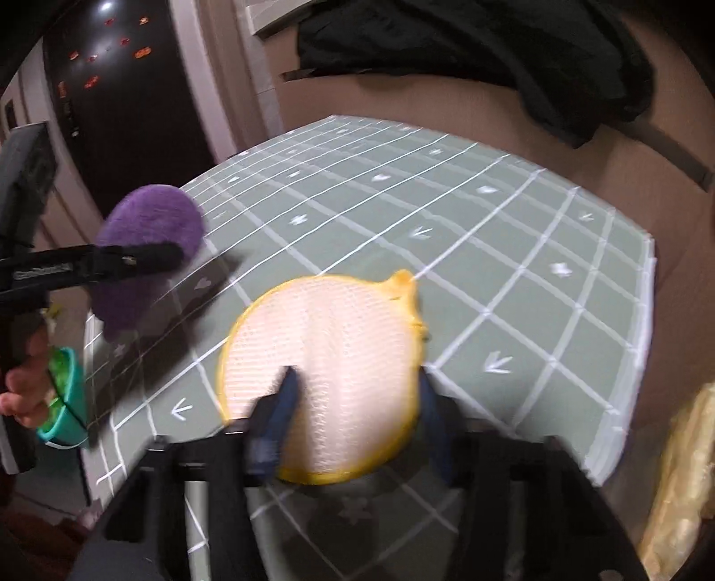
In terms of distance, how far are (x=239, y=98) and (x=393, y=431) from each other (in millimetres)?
831

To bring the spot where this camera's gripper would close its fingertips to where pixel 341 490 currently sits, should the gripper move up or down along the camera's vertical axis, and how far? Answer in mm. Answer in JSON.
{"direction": "down", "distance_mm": 45}

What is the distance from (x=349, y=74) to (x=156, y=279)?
1.637 ft

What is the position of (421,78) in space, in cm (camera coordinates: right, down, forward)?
(9.7, -33.3, 29.8)

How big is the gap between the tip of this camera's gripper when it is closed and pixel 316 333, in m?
0.030

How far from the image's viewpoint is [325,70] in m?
0.419

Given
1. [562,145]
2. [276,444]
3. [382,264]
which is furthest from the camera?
[562,145]

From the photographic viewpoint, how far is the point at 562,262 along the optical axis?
159mm

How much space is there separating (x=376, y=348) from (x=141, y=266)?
0.456 ft

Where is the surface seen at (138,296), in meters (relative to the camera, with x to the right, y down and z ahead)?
(-0.137, -0.004, 0.134)

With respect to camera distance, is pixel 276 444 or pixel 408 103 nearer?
pixel 276 444

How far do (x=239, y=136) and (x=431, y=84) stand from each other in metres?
0.622

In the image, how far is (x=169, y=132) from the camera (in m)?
1.360

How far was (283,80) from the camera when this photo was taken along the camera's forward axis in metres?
0.540

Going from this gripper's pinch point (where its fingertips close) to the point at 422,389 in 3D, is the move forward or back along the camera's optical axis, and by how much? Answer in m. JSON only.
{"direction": "back", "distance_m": 0.026}

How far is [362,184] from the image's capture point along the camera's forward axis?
254 mm

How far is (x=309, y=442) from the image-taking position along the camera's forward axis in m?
0.101

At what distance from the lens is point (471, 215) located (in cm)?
20.2

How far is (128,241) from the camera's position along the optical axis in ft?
0.388

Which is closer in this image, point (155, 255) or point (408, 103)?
point (155, 255)

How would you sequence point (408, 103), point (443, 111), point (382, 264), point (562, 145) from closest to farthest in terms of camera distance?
point (382, 264) < point (562, 145) < point (443, 111) < point (408, 103)

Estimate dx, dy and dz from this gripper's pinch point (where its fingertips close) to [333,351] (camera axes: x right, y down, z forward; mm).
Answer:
(-11, -15, -6)

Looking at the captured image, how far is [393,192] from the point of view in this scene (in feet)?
0.774

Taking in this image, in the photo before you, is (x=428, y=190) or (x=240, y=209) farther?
(x=240, y=209)

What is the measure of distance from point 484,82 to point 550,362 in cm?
33.6

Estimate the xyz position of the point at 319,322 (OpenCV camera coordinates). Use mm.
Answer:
(-18, 9, 133)

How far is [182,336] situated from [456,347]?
0.575 ft
